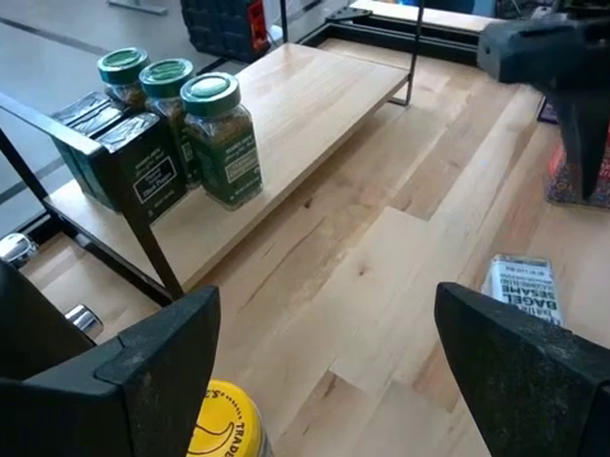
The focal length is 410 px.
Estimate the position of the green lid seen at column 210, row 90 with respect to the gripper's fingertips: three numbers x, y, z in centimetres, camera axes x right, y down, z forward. -6.6, -12.5, 19.8
